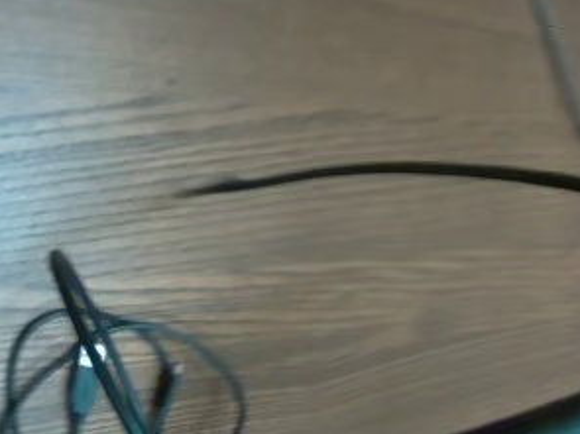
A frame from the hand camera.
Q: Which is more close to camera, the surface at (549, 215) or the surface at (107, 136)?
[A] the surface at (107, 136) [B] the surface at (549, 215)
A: [A]
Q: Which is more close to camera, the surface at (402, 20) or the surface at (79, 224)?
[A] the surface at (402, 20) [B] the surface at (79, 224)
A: [B]
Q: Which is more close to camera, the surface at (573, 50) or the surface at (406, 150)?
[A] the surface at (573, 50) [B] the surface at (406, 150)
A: [B]
